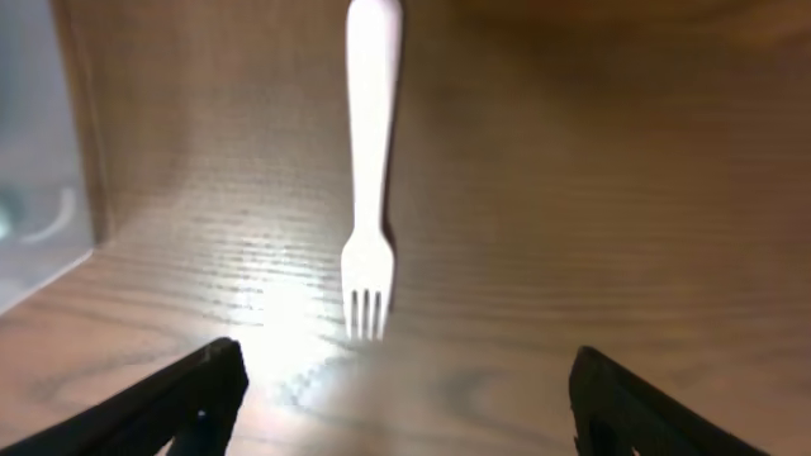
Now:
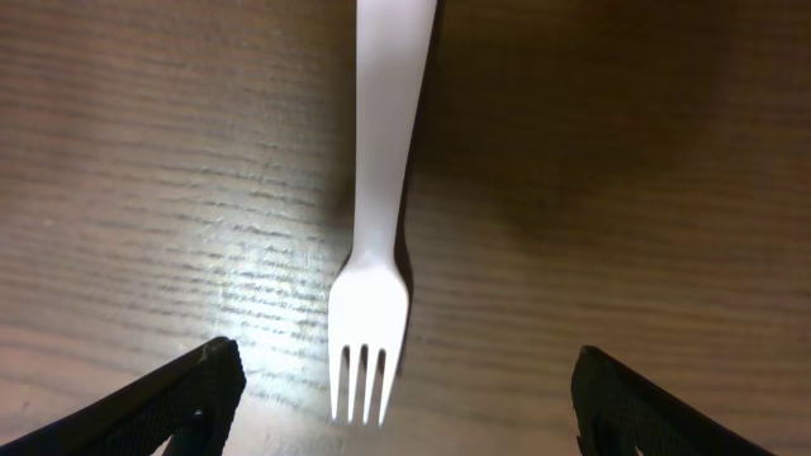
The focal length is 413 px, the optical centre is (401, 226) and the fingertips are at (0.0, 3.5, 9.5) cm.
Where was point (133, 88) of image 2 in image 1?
[212, 132]
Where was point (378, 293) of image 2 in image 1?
[373, 253]
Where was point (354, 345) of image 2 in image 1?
[359, 289]
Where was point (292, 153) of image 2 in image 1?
[313, 166]
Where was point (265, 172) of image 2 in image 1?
[297, 179]
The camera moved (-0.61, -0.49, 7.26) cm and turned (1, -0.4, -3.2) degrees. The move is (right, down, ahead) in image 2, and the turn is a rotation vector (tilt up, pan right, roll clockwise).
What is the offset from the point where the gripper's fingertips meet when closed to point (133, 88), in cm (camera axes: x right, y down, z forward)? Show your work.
Match in image 1: (212, 132)
Lens distortion: small
Corrected for the turn = (212, 132) rotated by (-1, 0.4, 3.2) degrees = (222, 130)
Shift in x = 222 - 133 = 89 px
Pixels from centre = 222 - 401 = -179 px
Depth = (focal length * move right - pixels from centre * move ahead) / shift = (413 * (-0.61) - (-179) * 7.26) / 89 = (-251.93 - (-1299.54)) / 89 = 1047.61 / 89 = 11.8 cm
Right of the camera: about -7.8 cm
Down from the camera: about -4.0 cm
From the fingertips = (right, down, depth) - fingertips = (-7.8, -4.0, 11.8) - (0.0, 3.5, 9.5) = (-7.8, -7.5, 2.3) cm
Would the fingertips close on that exact spot? no
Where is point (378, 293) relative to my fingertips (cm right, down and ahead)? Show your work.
Match in image 1: (373, 253)
Lens distortion: small
Corrected for the turn = (373, 253) rotated by (-1, 0.4, 3.2) degrees = (374, 259)
Shift in y = 259 - 293 = -34 px
Pixels from centre = 259 - 226 = 33 px
Depth = (focal length * move down - pixels from centre * move ahead) / shift = (413 * (-0.49) - 33 * 7.26) / (-34) = (-202.37 - 239.58) / (-34) = -441.95 / (-34) = 13.0 cm
Right of the camera = (x - centre x) * depth / focal length = (378 - 401) * 13.0 / 413 = -0.7 cm
Down from the camera = (y - centre y) * depth / focal length = (293 - 226) * 13.0 / 413 = 2.1 cm
From the fingertips = (right, down, depth) - fingertips = (-0.7, 2.1, 13.0) - (0.0, 3.5, 9.5) = (-0.7, -1.4, 3.5) cm
Would the fingertips close on that exact spot? no
